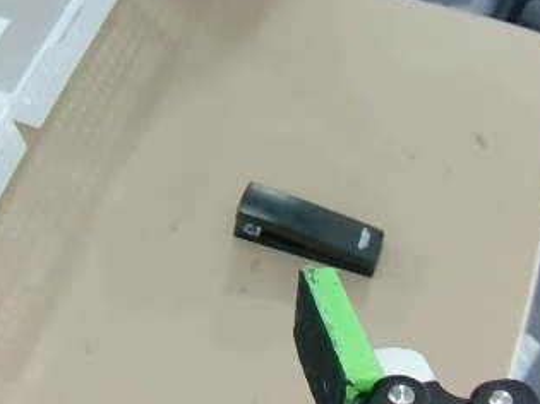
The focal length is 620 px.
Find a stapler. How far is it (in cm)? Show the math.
Location: (311, 228)
Edges: (239, 208), (380, 251)
Span in the image = √((380 − 239)² + (251 − 208)²) = 147 px
Physical span ≈ 11.2 cm
Distance from the camera = focal length × physical span / span in the image = 620 × 11.2 / 147 = 47.2 cm
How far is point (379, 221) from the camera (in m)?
0.490
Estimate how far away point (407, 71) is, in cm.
55.3
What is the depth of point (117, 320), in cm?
49.3
